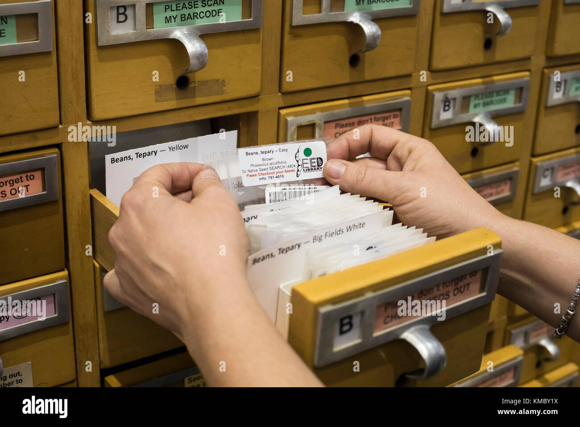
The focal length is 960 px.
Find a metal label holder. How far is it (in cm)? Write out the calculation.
Location: (408, 328)
Endpoints: (315, 350), (496, 282)
Size in the image = sqrt((496 - 315)^2 + (350 - 282)^2) = 193 px
Actual size: about 12.9 cm
Depth = focal length * actual size / size in the image = 960 * 12.9 / 193 = 64.2 cm
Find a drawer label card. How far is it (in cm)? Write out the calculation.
Location: (427, 301)
Endpoints: (375, 322), (481, 280)
Size in the image = sqrt((481 - 375)^2 + (322 - 280)^2) = 114 px
Actual size: about 7.8 cm
Depth = focal length * actual size / size in the image = 960 * 7.8 / 114 = 65.7 cm
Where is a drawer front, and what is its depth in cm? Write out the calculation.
Location: (382, 332)
Endpoints: (295, 349), (495, 284)
Size in the image = sqrt((495 - 295)^2 + (349 - 284)^2) = 210 px
Actual size: about 14.1 cm
Depth = focal length * actual size / size in the image = 960 * 14.1 / 210 = 64.5 cm
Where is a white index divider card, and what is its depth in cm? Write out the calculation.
Location: (294, 258)
Endpoints: (251, 287), (384, 211)
Size in the image = sqrt((384 - 251)^2 + (287 - 211)^2) = 153 px
Actual size: about 10.8 cm
Depth = focal length * actual size / size in the image = 960 * 10.8 / 153 = 67.8 cm
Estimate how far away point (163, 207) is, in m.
0.66
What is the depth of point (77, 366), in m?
0.86
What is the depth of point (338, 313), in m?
0.61
